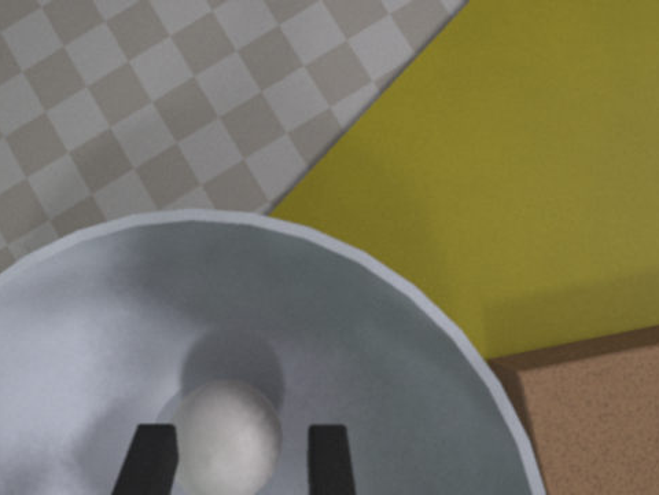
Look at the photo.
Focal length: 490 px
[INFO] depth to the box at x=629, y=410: 17cm
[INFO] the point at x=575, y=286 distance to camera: 20cm
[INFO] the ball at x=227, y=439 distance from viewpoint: 15cm
